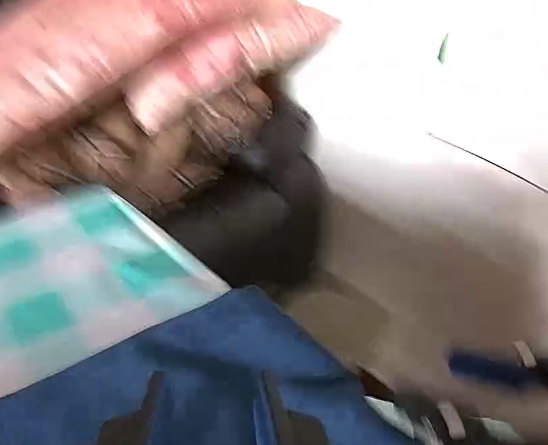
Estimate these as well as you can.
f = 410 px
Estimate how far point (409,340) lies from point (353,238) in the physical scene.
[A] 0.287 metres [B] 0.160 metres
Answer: A
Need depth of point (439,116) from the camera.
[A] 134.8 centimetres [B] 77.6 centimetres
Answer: B
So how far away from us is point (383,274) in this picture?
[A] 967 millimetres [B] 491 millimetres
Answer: A
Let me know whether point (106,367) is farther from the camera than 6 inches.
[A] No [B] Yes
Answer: B
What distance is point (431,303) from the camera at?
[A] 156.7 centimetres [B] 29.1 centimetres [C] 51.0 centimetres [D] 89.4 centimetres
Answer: D
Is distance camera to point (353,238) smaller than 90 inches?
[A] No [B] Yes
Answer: B
